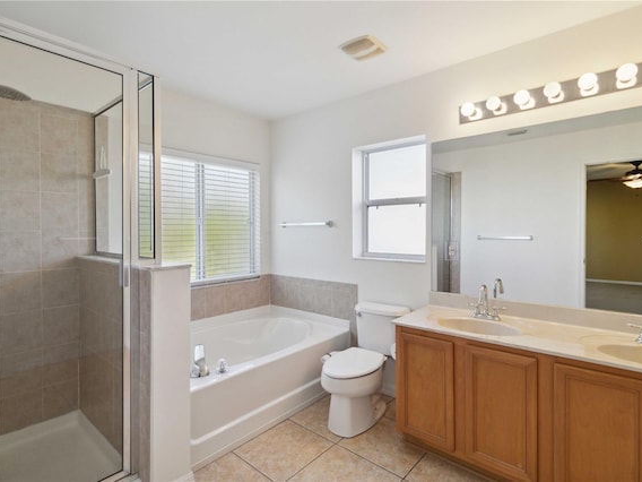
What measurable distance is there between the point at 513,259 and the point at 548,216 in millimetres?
332

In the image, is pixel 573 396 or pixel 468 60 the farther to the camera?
pixel 468 60

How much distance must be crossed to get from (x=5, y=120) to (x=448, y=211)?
295cm

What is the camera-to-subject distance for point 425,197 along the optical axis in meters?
2.62

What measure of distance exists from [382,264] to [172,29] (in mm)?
2156

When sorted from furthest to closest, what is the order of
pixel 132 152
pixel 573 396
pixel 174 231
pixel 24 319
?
pixel 174 231
pixel 24 319
pixel 132 152
pixel 573 396

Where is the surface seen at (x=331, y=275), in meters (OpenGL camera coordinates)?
(0.10, -0.33, -3.14)

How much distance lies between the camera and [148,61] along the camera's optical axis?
7.61 feet

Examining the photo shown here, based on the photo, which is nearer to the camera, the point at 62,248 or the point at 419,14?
the point at 419,14

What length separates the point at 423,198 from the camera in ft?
8.80

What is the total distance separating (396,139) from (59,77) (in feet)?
7.47

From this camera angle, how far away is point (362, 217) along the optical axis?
120 inches

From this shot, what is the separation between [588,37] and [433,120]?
941 millimetres

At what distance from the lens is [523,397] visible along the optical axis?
1626 millimetres

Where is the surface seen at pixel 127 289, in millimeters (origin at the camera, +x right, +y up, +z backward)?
(-1054, -261, -1814)

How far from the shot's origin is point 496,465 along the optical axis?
5.58 ft

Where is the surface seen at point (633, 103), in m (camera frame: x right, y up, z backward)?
(1.67, 0.73, -1.78)

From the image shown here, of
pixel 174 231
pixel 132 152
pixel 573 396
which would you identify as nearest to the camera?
pixel 573 396

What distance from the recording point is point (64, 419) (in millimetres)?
2211

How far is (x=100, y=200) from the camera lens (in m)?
2.17

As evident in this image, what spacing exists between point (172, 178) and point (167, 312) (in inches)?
62.4

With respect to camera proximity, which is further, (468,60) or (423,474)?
(468,60)

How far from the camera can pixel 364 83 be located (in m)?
2.66
